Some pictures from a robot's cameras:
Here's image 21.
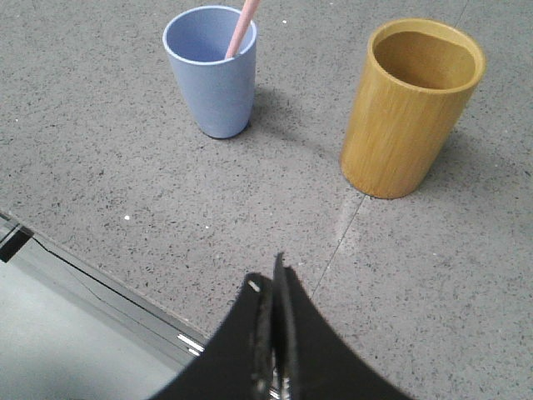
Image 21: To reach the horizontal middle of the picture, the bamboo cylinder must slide left.
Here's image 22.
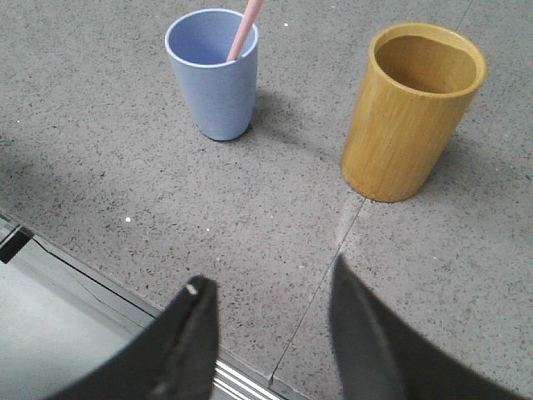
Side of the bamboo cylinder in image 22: right.
